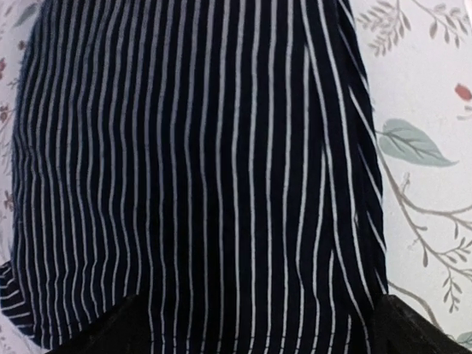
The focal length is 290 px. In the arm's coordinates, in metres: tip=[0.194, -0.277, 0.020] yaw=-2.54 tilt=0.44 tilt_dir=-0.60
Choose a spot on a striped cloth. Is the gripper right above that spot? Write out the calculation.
Striped cloth: at (197, 175)
Spot straight below the gripper: (267, 295)
Offset right in the image ≈ -0.027 m
Offset up in the image ≈ 0.048 m
Image right, in the arm's axes = (cos(yaw), sin(yaw)) = (cos(-2.54), sin(-2.54)) = (-0.824, -0.566)
Image up, in the arm's axes = (-sin(yaw), cos(yaw)) = (0.566, -0.824)
Move = offset right * image right + offset up * image up = -0.027 * (-0.824, -0.566) + 0.048 * (0.566, -0.824) = (0.049, -0.024) m
Target = tip + move = (0.194, -0.277) + (0.049, -0.024) = (0.243, -0.301) m
Distance to move = sqrt(0.049^2 + (-0.024)^2) = 0.055 m
Lined up (within 0.02 m)? 0.055 >= 0.02, so no
